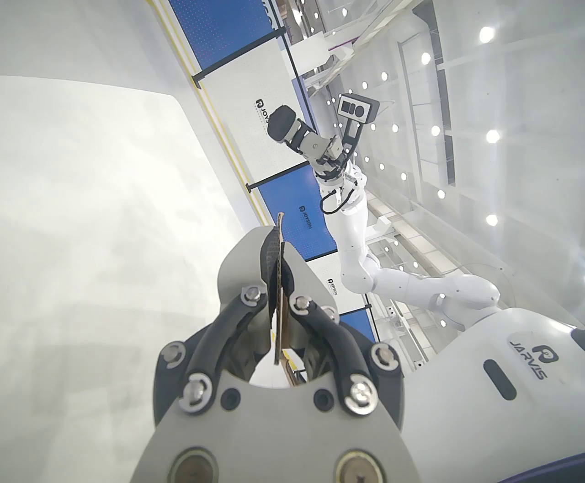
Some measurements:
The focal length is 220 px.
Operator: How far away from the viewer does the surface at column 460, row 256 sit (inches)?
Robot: 188.0
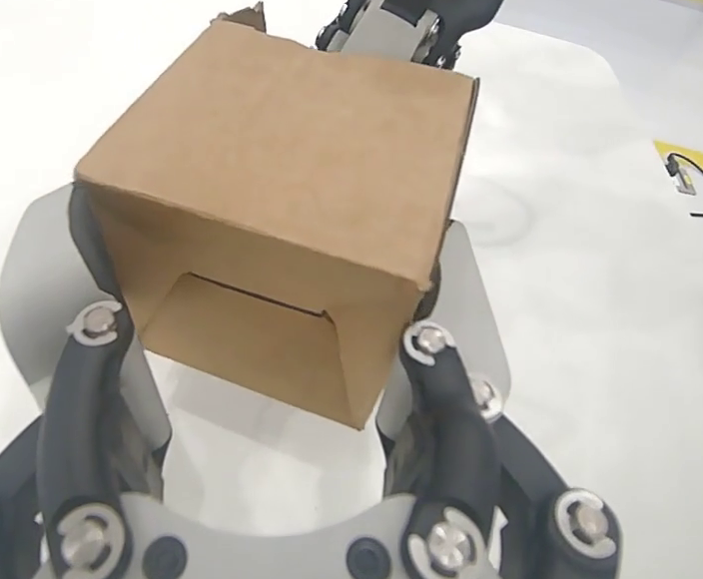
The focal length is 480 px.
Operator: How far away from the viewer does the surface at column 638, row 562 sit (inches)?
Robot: 9.1
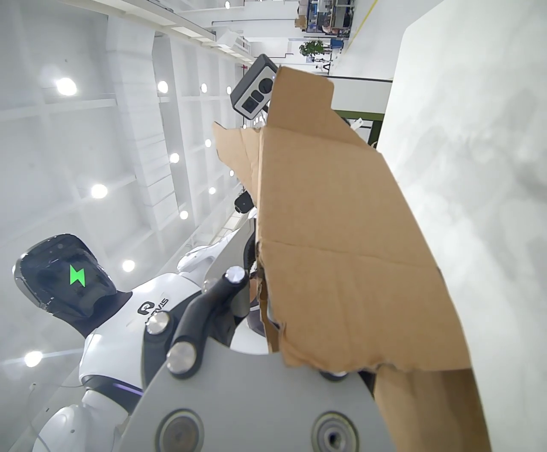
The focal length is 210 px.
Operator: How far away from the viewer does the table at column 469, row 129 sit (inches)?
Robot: 9.8
